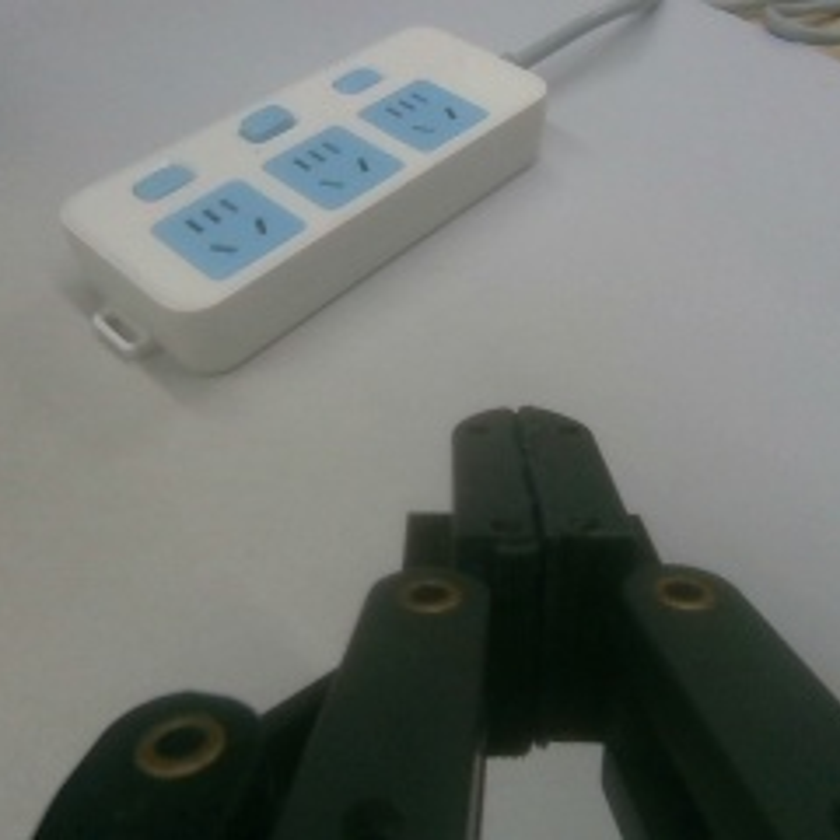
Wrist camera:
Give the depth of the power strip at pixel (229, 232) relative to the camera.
221 millimeters

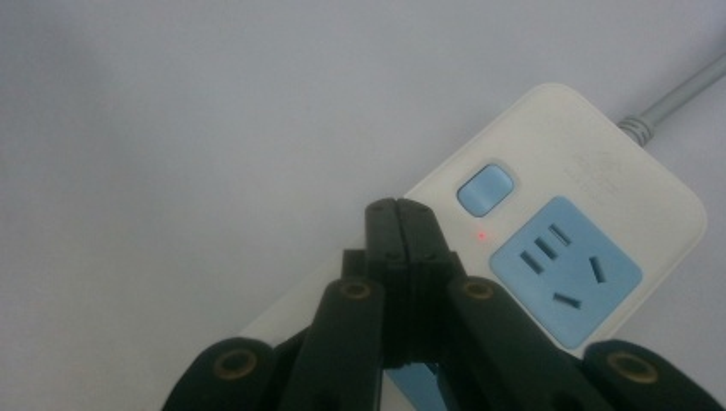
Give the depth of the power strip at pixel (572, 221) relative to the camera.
114 millimeters

